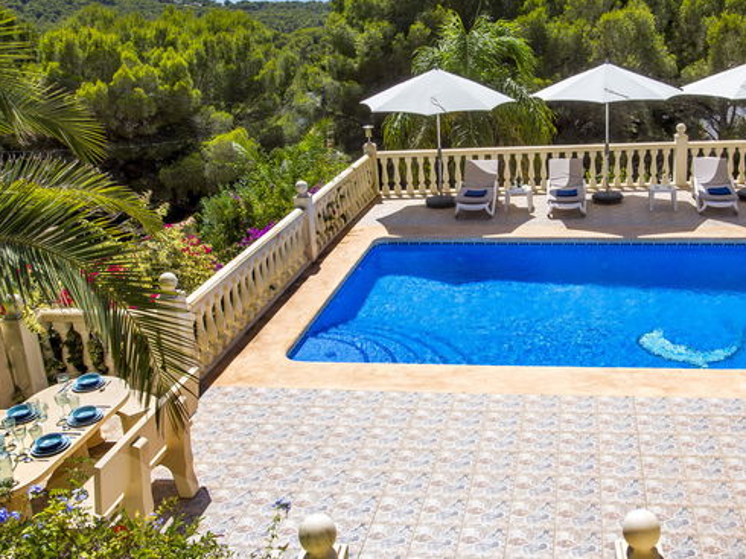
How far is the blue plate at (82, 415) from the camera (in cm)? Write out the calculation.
Endpoints: (66, 421), (103, 412)
Physical size ≈ 25.2 cm
Size in pixels = √((103 − 66)² + (421 − 412)²) = 38 px
Focal length ≈ 820 px
Depth = focal length × physical size / size in pixels = 820 × 25.2 / 38 = 543.8 cm
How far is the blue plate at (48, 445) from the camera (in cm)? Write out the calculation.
Endpoints: (30, 451), (70, 440)
Physical size ≈ 25.3 cm
Size in pixels = √((70 − 30)² + (451 − 440)²) = 41 px
Depth = focal length × physical size / size in pixels = 820 × 25.3 / 41 = 506.0 cm
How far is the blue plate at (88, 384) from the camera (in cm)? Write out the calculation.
Endpoints: (70, 386), (105, 380)
Physical size ≈ 25.5 cm
Size in pixels = √((105 − 70)² + (386 − 380)²) = 36 px
Depth = focal length × physical size / size in pixels = 820 × 25.5 / 36 = 580.8 cm
